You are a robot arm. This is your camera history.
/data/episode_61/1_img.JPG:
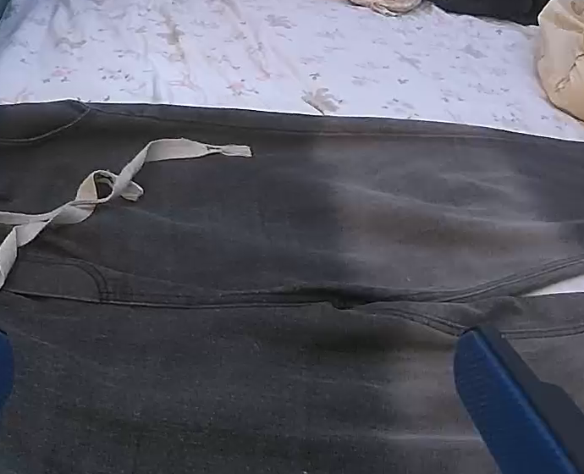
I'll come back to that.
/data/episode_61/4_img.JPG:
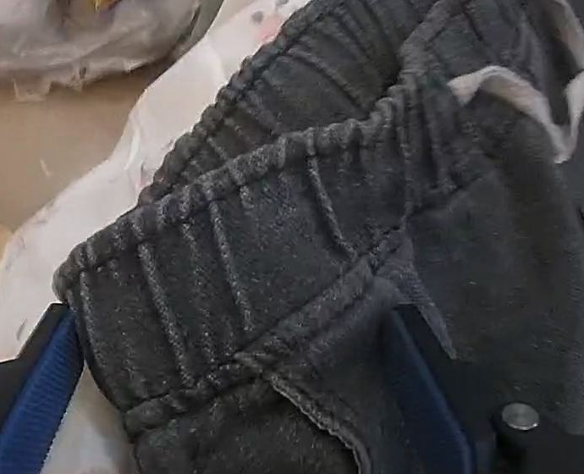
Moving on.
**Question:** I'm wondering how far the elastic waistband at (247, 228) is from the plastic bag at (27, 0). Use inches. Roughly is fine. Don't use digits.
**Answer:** Twenty inches

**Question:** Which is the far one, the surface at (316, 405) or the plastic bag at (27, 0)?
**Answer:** The plastic bag at (27, 0)

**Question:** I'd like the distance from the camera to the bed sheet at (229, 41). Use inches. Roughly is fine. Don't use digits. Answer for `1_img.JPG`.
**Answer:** Thirty-one inches

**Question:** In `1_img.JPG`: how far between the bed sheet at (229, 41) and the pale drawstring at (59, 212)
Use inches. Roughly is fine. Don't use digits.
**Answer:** Nineteen inches

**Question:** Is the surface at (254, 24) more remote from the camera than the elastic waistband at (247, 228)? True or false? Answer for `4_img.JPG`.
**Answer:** True

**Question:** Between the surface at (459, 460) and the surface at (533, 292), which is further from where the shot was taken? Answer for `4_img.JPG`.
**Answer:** The surface at (533, 292)

